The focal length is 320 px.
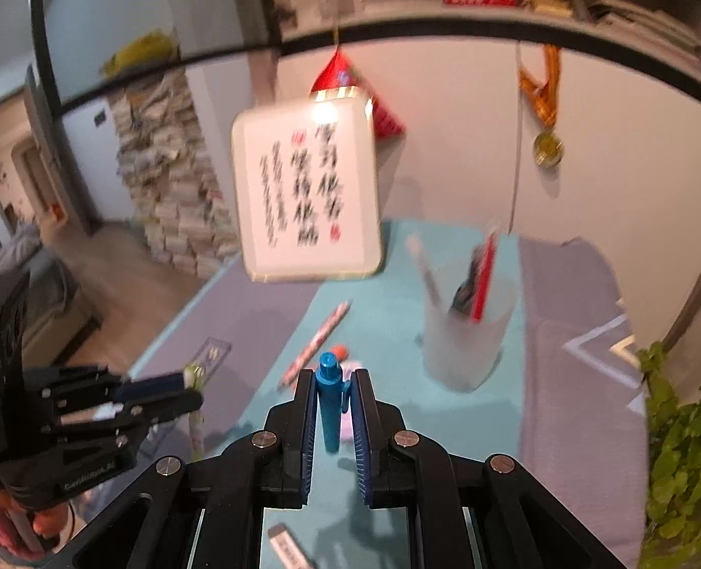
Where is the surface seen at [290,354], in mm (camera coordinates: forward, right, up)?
(326, -64, -75)

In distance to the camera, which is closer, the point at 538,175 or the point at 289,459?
the point at 289,459

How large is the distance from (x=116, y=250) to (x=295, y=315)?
7.360 feet

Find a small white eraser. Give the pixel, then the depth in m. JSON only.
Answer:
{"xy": [297, 558], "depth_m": 0.159}

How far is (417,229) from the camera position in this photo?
487 mm

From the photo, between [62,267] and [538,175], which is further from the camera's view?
[62,267]

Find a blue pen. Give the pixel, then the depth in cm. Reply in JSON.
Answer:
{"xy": [329, 407], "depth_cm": 12.2}

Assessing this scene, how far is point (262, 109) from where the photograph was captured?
366 millimetres

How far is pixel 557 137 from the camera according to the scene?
0.443m

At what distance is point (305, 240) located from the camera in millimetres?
406

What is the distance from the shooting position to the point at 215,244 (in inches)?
46.55

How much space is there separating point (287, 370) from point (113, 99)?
144.4 centimetres

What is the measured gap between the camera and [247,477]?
58 mm

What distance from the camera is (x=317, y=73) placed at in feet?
1.842

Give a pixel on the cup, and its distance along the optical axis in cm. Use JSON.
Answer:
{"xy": [467, 336], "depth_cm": 22.0}

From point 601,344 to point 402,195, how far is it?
1.719ft

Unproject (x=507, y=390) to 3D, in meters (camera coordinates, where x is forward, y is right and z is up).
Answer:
(0.259, 0.150, -0.098)

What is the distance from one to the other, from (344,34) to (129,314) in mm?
1472

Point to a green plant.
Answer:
(681, 459)

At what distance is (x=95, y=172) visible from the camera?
6.345 feet

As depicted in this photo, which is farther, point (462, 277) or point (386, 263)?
point (386, 263)
